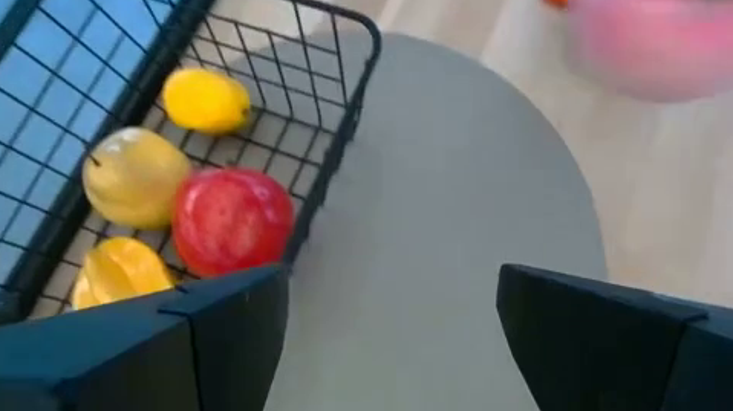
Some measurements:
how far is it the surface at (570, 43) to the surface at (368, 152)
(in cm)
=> 18.6
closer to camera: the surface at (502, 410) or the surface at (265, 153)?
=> surface at (502, 410)
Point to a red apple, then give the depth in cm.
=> (233, 219), 31.2 cm
